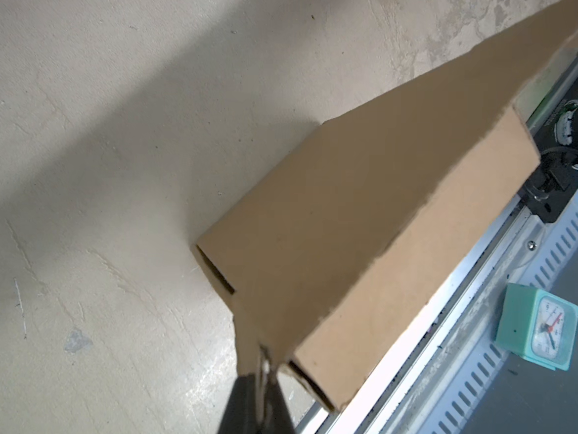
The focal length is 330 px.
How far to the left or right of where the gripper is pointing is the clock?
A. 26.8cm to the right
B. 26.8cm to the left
A
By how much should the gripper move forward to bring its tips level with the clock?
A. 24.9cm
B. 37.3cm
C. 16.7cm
C
